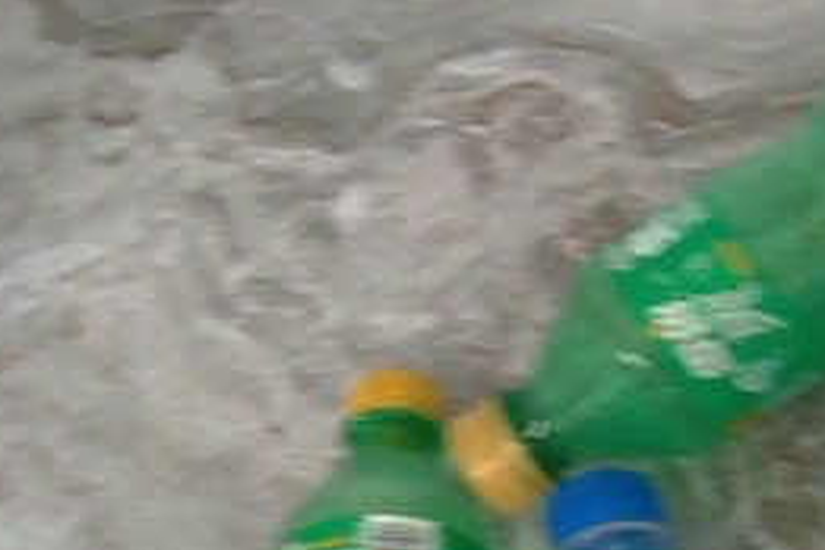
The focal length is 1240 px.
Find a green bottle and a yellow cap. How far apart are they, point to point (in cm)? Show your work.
Green bottle: at (766, 279), depth ≈ 29.3 cm
Yellow cap: at (485, 444), depth ≈ 32.4 cm
Offset in the image plane ≈ 7.9 cm
Depth offset = 32.4 - 29.3 = 3.1 cm
Straight-line distance = sqrt(offset in the image plane^2 + depth offset^2) = sqrt(7.9^2 + 3.1^2) = 8.5 cm
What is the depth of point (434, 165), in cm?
45.0
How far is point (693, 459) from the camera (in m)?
0.34
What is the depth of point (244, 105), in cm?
52.5
